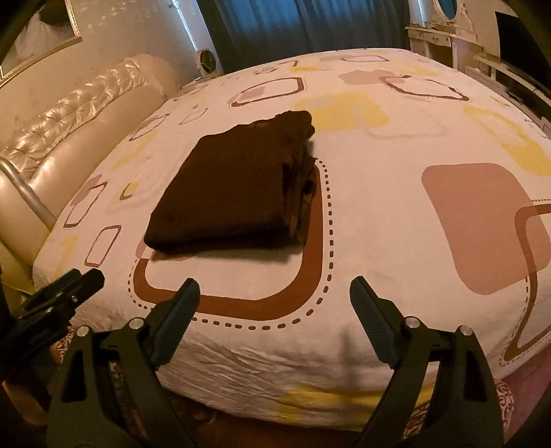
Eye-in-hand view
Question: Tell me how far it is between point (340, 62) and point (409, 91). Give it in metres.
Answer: 0.512

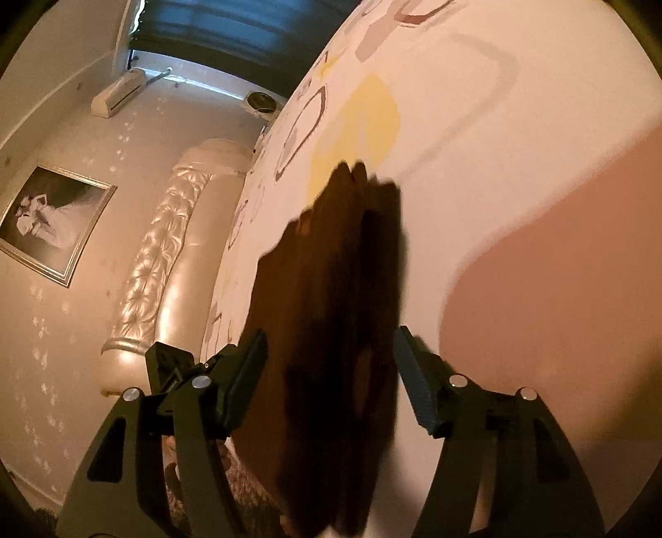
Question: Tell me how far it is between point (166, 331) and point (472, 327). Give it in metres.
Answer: 1.304

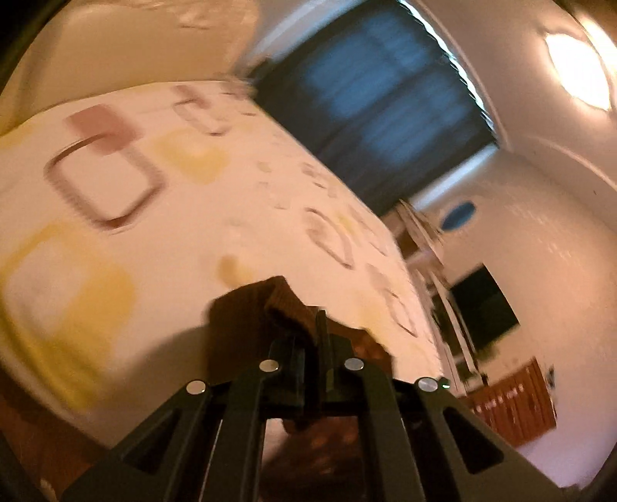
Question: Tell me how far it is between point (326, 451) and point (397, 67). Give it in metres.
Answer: 3.507

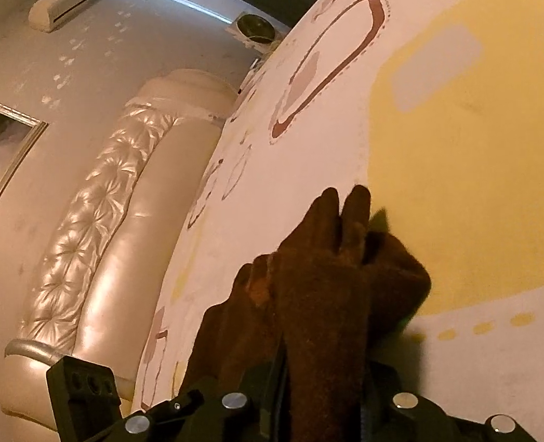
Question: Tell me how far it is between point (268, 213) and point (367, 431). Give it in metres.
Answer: 0.251

